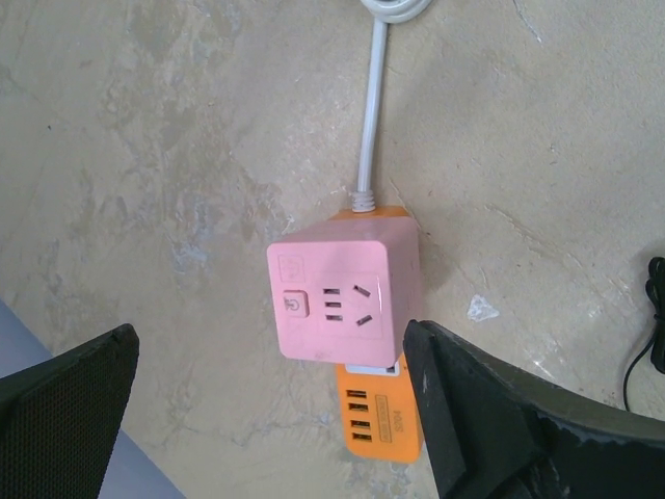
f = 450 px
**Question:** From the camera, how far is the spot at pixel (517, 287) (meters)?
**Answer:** ~0.262 m

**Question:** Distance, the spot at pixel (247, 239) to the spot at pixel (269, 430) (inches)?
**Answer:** ~6.3 in

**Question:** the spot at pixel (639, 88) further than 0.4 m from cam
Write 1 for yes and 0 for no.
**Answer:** 0

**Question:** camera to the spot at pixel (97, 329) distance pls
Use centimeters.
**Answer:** ~40.3 cm

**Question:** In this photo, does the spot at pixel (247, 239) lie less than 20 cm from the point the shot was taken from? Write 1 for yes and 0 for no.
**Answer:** 0

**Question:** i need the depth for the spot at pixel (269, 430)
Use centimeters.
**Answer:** ~35.7 cm

